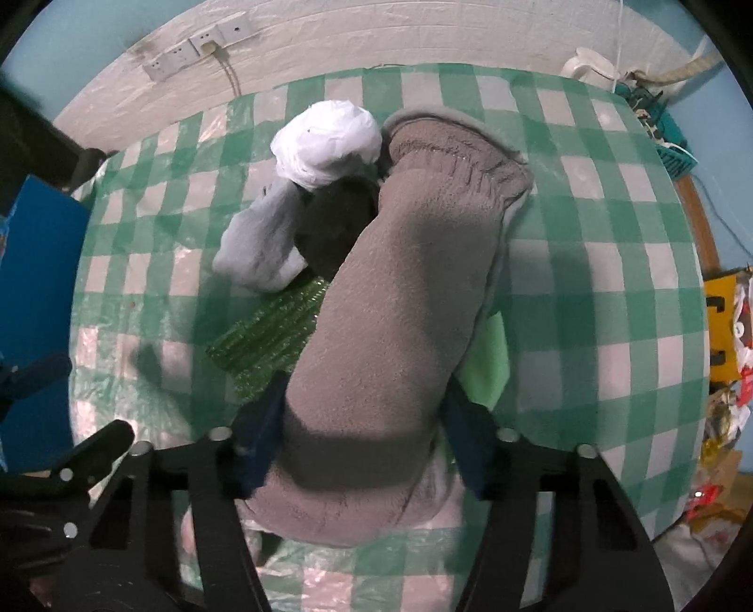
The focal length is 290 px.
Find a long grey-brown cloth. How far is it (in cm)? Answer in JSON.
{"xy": [359, 470], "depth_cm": 9.0}
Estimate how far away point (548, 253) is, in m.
0.157
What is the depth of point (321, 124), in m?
0.108
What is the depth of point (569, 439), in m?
0.131
